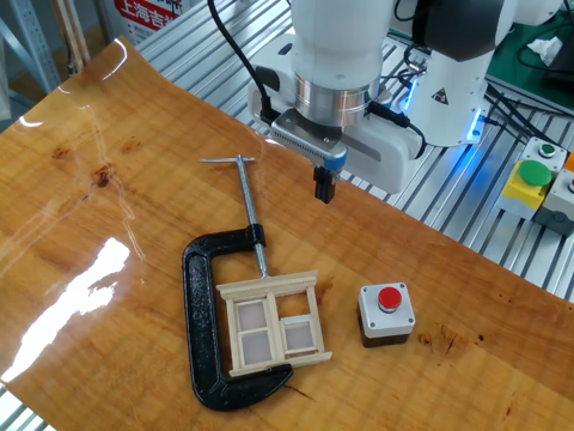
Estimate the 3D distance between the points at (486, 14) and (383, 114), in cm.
13.1
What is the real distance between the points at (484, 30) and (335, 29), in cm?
13.4
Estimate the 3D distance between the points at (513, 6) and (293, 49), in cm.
20.0
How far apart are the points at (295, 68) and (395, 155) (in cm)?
12.6
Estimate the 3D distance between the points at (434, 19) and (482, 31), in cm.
4.3
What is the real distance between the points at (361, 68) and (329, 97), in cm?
4.0
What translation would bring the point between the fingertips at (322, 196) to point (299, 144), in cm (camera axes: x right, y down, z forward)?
-2.0, -5.6, -8.0
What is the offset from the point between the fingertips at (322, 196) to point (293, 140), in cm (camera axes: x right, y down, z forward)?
-2.7, -6.1, -7.8
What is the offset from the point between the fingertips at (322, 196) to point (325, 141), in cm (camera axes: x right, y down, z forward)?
1.1, -5.5, -10.7
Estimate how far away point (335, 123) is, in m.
0.52
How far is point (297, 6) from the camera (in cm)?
44.7
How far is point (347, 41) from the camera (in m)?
0.45
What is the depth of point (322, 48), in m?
0.46
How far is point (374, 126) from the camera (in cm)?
54.3
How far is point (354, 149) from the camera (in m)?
0.56
